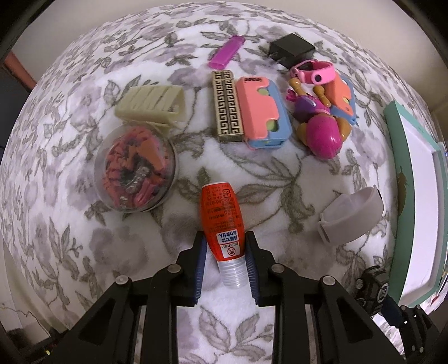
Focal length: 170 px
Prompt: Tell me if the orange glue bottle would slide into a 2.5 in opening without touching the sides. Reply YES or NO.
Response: YES.

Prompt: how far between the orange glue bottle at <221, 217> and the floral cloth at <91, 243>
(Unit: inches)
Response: ~5.3 in.

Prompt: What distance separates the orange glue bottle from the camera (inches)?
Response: ~4.3 in.

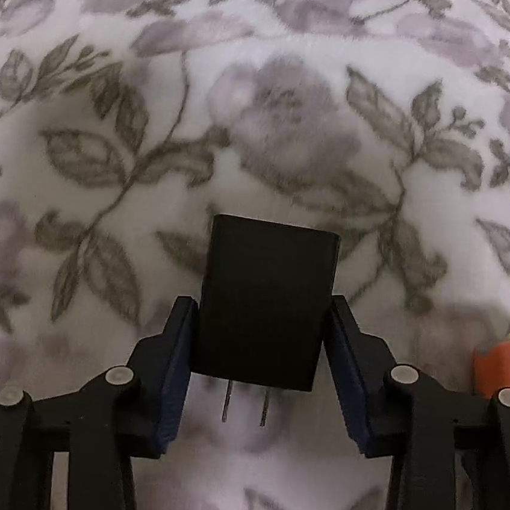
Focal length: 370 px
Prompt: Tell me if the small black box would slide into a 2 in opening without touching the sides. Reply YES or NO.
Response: YES.

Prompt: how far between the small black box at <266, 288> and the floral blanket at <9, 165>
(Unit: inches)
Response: ~5.6 in.

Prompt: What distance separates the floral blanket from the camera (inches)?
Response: ~6.1 in.

